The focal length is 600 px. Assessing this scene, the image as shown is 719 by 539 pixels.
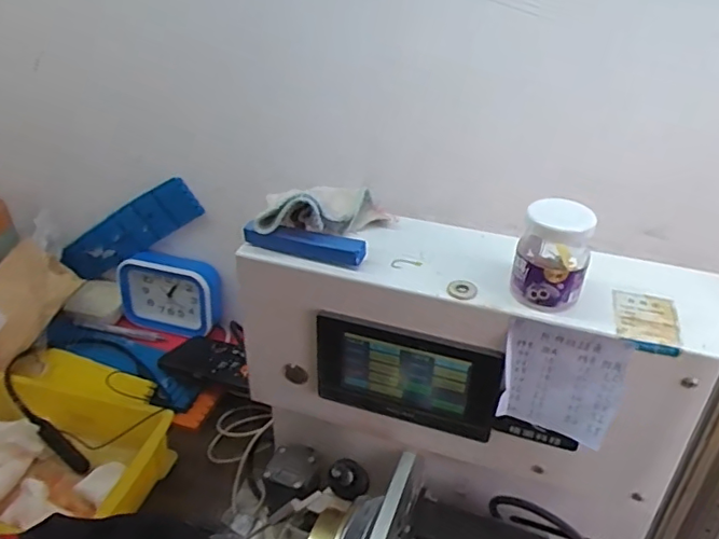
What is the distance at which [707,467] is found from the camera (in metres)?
0.300

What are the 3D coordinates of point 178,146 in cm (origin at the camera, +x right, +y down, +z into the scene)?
(-37.6, -25.6, 124.7)

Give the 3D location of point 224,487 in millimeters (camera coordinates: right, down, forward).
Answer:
(-150, 243, 669)

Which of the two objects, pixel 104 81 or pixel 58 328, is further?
pixel 104 81

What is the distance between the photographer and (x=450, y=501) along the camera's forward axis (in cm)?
54.6

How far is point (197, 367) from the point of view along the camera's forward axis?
0.784 metres

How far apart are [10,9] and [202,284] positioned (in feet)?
1.264

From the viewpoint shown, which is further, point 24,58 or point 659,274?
point 24,58

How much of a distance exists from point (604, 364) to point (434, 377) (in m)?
0.117

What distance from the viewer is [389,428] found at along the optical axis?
51.5 cm

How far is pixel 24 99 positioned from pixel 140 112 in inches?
13.92

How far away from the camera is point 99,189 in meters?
1.119

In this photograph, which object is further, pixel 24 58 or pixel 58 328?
pixel 58 328

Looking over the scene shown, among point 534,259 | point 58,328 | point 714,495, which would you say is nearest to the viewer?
point 714,495

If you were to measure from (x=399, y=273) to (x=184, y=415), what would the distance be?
423 mm

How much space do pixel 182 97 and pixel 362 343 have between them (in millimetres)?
840

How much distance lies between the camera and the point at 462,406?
0.444 metres

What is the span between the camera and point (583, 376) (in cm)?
38.9

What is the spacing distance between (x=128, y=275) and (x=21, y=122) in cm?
23.6

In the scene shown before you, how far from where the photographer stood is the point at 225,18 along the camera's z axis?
1016mm

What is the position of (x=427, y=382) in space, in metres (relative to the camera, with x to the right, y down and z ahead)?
(0.050, 0.083, 0.444)

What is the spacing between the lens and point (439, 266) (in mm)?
428

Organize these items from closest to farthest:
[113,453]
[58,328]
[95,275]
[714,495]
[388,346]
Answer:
[714,495] < [388,346] < [113,453] < [58,328] < [95,275]
